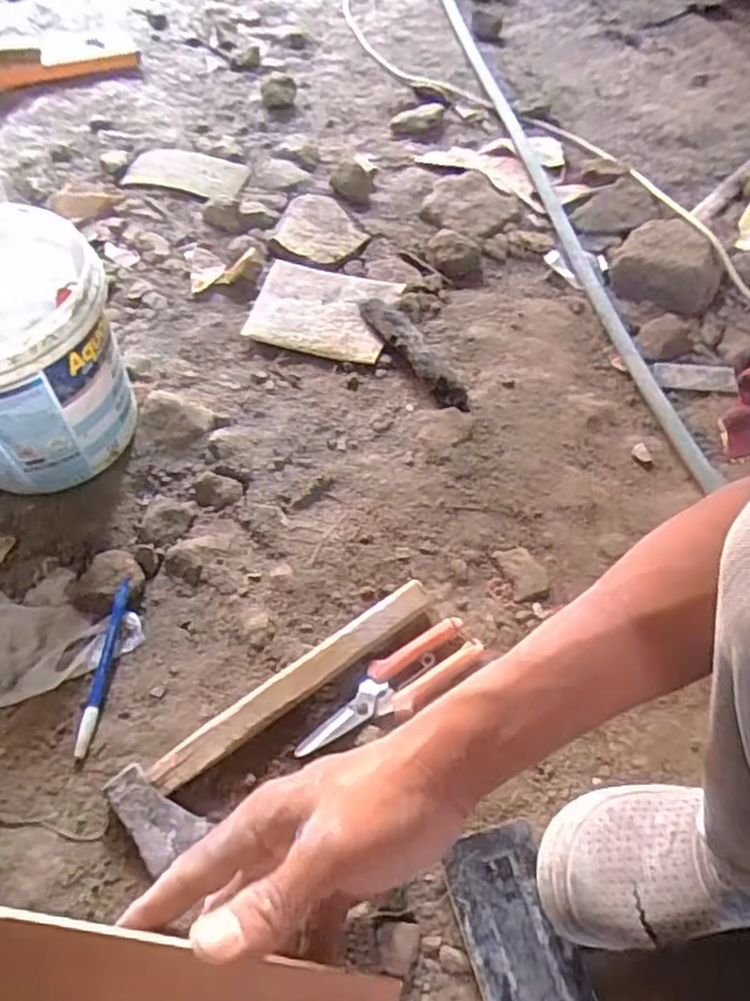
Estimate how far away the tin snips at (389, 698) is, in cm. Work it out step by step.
Opposite edges: (293, 754), (481, 644)
True size across the view ≈ 18.3 cm
Size in pixels = √((481 - 293)² + (754 - 644)²) = 218 px
Focal length ≈ 680 px
Distance from the camera = focal length · true size / size in pixels = 680 · 18.3 / 218 = 57.1 cm
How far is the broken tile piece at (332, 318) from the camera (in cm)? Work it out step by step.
Opposite edges: (246, 319), (383, 346)
True size across the view ≈ 16.5 cm
Size in pixels = √((383 - 246)² + (346 - 319)²) = 140 px
Distance from the camera = focal length · true size / size in pixels = 680 · 16.5 / 140 = 80.1 cm
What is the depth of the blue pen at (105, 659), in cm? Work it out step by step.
Opposite edges: (128, 578), (78, 764)
True size across the view ≈ 16.1 cm
Size in pixels = √((128 - 78)² + (764 - 578)²) = 193 px
Distance from the camera = focal length · true size / size in pixels = 680 · 16.1 / 193 = 56.7 cm
